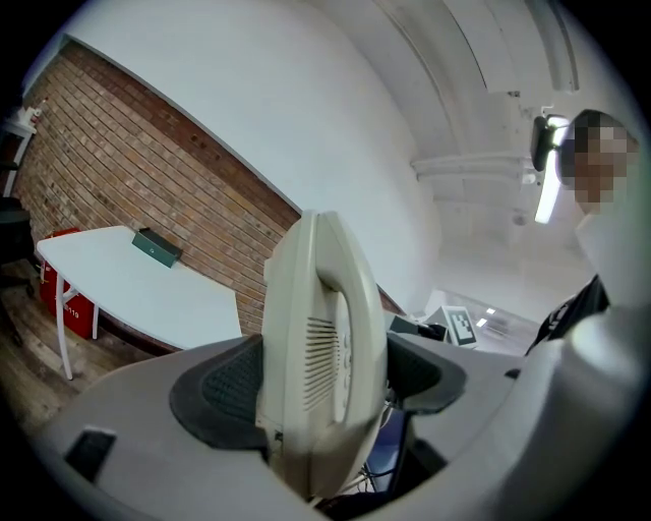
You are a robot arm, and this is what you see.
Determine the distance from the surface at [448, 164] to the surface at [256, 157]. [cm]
Somewhere around 201.7 centimetres.
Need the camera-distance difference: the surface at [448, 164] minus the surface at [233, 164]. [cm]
The surface at [448, 164] is 60.4 centimetres farther back.
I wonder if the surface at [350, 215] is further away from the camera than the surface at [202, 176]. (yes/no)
Yes.
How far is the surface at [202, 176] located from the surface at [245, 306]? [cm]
About 88.3 centimetres apart.
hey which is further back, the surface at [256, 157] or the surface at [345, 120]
The surface at [345, 120] is further away.
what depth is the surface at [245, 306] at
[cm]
Its depth is about 99.8 centimetres.
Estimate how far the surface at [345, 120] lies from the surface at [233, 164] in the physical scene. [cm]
I'd say 88.6 centimetres.
